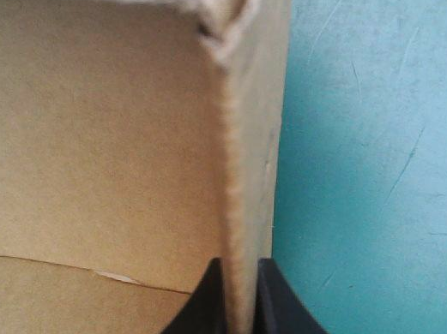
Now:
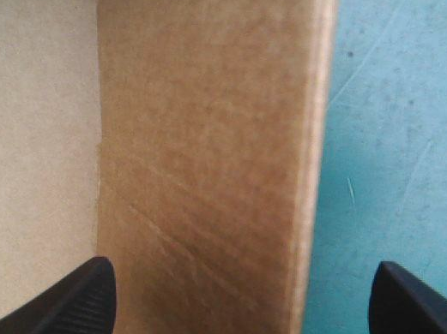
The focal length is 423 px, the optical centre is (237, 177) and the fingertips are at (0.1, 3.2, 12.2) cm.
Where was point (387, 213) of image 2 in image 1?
[386, 89]
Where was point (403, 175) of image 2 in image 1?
[397, 56]
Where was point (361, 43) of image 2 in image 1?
out of view
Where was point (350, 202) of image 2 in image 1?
[356, 83]
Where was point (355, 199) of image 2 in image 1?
[360, 79]
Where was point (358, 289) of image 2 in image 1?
[364, 155]
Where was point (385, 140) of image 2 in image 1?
[381, 29]
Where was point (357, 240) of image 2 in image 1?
[363, 114]
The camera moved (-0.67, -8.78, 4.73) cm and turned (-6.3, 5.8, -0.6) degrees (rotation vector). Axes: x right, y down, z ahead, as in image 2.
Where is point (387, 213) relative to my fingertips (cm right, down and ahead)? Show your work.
Match in image 1: (386, 89)
Lens distortion: small
With the camera's turn undone = (386, 89) rotated by (6.3, -5.8, 0.6) degrees = (344, 44)
Parallax in y = 44 - 213 = -169 px
Pixels from centre = 44 - 177 = -133 px
Depth = (focal length * move down - pixels from centre * move ahead) / parallax = (423 * (-8.78) - (-133) * 4.73) / (-169) = (-3713.94 - (-629.09)) / (-169) = -3084.85 / (-169) = 18.3 cm
Right of the camera = (x - centre x) * depth / focal length = (387 - 237) * 18.3 / 423 = 6.5 cm
Down from the camera = (y - centre y) * depth / focal length = (213 - 177) * 18.3 / 423 = 1.6 cm
Offset = (right, down, depth) - fingertips = (6.5, 1.6, 18.3) - (0.1, 3.2, 12.2) = (6.4, -1.6, 6.1) cm
If I closed now, would that point be between the fingertips? no
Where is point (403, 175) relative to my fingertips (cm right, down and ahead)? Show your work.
Match in image 1: (397, 56)
Lens distortion: small
With the camera's turn undone = (397, 56) rotated by (6.3, -5.8, 0.6) degrees = (356, 10)
Parallax in y = 10 - 175 = -165 px
Pixels from centre = 10 - 177 = -167 px
Depth = (focal length * move down - pixels from centre * move ahead) / parallax = (423 * (-8.78) - (-167) * 4.73) / (-165) = (-3713.94 - (-789.91)) / (-165) = -2924.03 / (-165) = 17.7 cm
Right of the camera = (x - centre x) * depth / focal length = (403 - 237) * 17.7 / 423 = 6.9 cm
Down from the camera = (y - centre y) * depth / focal length = (175 - 177) * 17.7 / 423 = -0.1 cm
Offset = (right, down, depth) - fingertips = (6.9, -0.1, 17.7) - (0.1, 3.2, 12.2) = (6.8, -3.3, 5.5) cm
If I closed now, would that point be between the fingertips? no
